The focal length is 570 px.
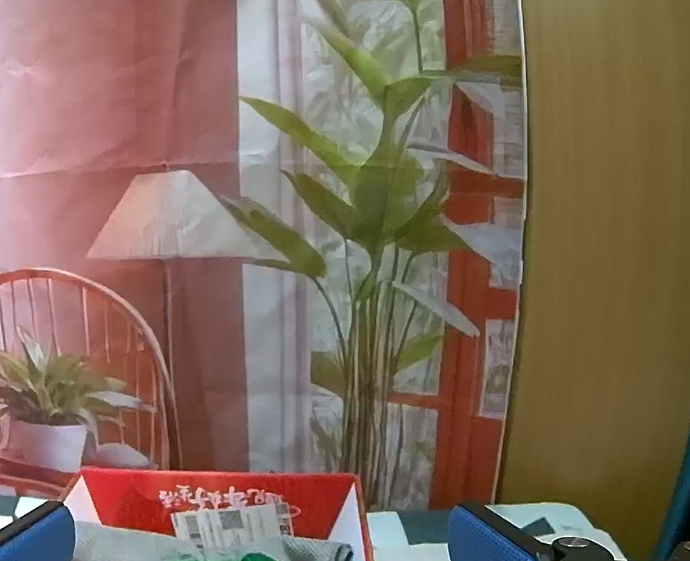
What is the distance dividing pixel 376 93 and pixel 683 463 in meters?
0.628

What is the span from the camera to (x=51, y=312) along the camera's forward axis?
763 millimetres

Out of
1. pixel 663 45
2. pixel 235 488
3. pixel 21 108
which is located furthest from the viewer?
pixel 21 108

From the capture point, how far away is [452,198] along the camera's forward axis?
75.8 centimetres

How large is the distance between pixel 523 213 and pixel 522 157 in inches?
3.01

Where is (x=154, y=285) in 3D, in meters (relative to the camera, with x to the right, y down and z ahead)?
(-0.261, 0.004, 0.765)

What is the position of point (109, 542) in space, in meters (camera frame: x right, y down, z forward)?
(-0.212, 0.236, 0.454)

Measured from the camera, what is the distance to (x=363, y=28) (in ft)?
2.340

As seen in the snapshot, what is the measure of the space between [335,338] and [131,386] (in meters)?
0.307

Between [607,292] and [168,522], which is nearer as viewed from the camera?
[168,522]

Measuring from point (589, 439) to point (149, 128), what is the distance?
0.741 metres

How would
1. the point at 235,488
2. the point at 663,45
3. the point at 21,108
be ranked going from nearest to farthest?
1. the point at 235,488
2. the point at 663,45
3. the point at 21,108

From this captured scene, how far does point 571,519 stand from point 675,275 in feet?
1.140

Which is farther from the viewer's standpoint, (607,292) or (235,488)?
(607,292)

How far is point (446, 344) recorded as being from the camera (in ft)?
2.603

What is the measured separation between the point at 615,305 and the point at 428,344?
26.6 cm

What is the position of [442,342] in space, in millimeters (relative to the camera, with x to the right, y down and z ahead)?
(136, 84, 793)

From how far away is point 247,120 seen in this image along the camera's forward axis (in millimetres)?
729

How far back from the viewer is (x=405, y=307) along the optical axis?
784 millimetres

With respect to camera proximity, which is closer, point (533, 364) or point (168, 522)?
point (168, 522)

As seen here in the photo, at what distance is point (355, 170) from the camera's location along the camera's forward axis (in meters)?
0.748

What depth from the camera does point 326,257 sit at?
76.9 cm

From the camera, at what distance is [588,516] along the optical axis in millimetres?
756
